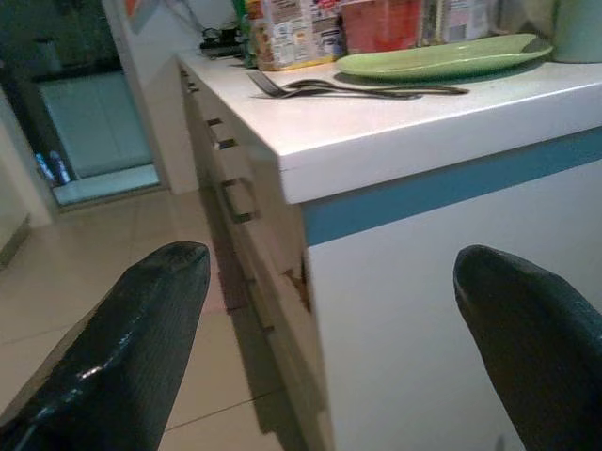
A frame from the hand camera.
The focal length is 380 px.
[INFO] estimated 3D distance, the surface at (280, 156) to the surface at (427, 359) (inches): 11
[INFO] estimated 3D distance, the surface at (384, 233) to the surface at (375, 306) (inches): 3
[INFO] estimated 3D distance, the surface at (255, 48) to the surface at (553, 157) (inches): 20
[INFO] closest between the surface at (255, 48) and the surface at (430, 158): surface at (430, 158)
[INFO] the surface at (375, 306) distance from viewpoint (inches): 13
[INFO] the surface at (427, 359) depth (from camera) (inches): 15
